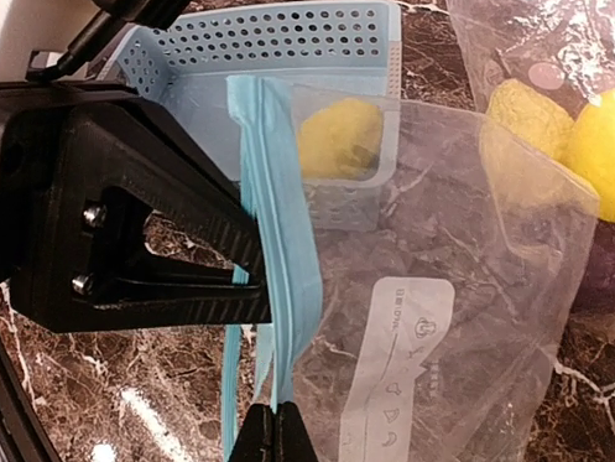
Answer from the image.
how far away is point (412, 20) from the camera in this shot 451 mm
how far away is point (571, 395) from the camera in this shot 250 mm
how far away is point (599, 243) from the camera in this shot 197 mm
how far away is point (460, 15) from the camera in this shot 207 mm
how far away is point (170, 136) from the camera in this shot 116 mm
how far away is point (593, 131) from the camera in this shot 176 mm
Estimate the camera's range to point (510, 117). 235 mm
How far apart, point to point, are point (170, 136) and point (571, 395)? 303 mm
